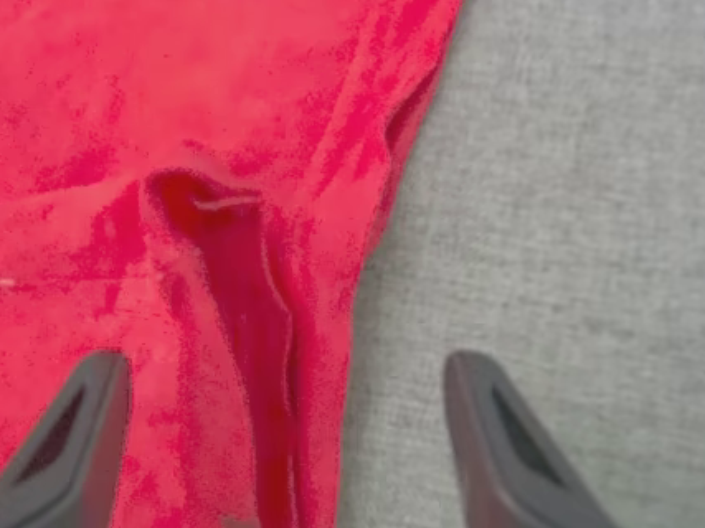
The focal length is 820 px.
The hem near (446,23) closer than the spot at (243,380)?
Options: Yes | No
No
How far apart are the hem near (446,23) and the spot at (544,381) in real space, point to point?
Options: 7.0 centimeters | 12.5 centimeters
7.0 centimeters
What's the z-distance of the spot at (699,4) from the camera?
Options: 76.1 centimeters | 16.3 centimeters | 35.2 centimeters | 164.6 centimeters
16.3 centimeters
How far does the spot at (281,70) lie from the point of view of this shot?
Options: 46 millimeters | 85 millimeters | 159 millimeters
159 millimeters
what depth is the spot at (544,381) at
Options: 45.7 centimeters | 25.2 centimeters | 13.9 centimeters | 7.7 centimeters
13.9 centimeters
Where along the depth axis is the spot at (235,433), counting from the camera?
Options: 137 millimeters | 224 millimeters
137 millimeters
